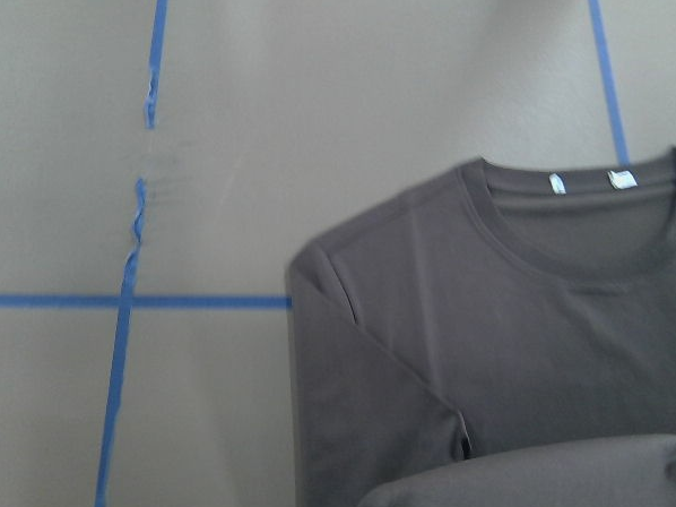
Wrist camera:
Operator: How far is the spot at (605,346) from where the picture was taken? Report lengths in m. Reply in plain English.
Robot: Measured from the camera, the spot at (605,346) is 0.392 meters away.
Operator: From where this photo was taken, how far away is the spot at (241,467)? Report lengths in m. Reply in plain English.
Robot: The camera depth at the spot at (241,467) is 0.363 meters.
Operator: Estimate how far from the lens the spot at (201,355) is. Report lengths in m. Reply in plain English.
Robot: The camera sees the spot at (201,355) at a depth of 0.385 meters.
